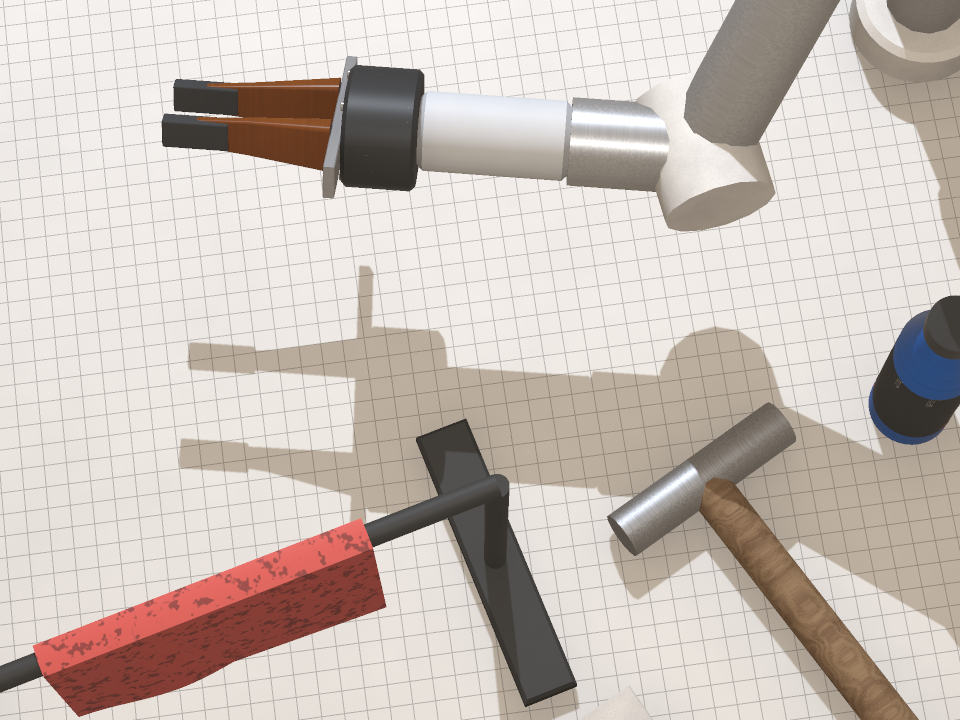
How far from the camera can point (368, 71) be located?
1.25 metres

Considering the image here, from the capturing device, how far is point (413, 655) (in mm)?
1299

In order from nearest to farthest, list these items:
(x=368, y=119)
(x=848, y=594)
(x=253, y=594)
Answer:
(x=253, y=594) → (x=368, y=119) → (x=848, y=594)

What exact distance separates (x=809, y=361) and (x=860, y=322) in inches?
1.49

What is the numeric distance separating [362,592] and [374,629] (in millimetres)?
109

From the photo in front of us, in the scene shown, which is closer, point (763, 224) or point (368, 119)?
point (368, 119)

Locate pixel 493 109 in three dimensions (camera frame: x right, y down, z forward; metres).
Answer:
(0.007, -0.130, 1.244)

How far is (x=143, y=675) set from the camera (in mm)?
1183

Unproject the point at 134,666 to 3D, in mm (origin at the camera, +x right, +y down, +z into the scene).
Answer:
(-168, 149, 1164)

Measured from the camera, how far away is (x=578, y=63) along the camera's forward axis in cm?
140.7

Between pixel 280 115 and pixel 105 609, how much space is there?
28.5cm

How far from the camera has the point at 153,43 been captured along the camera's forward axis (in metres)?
1.41

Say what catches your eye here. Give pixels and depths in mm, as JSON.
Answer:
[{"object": "hammer", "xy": [759, 552], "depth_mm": 1290}]

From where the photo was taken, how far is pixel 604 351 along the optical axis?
1.35 m

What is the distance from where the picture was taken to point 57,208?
1.38 m

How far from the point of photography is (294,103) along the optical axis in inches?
50.18

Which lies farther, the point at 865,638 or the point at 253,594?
the point at 865,638

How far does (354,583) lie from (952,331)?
0.33 m
